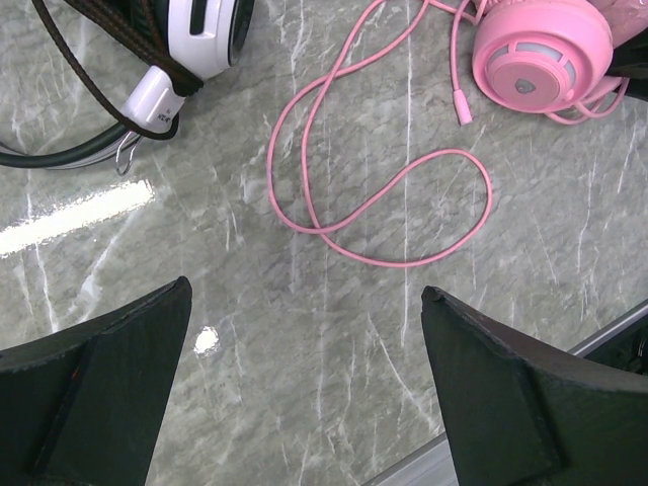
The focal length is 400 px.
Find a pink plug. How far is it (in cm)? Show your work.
Location: (462, 108)
Edge pixels: (456, 90), (467, 123)
Size in pixels = √((467 - 456)² + (123 - 90)²) = 35 px
Real size ≈ 3.2 cm
Distance from the camera = focal length × real size / size in pixels = 400 × 3.2 / 35 = 36.6 cm
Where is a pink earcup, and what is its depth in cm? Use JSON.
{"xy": [543, 51], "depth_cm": 29.4}
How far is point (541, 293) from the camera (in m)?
0.418
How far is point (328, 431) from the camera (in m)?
0.350
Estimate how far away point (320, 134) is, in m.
0.329
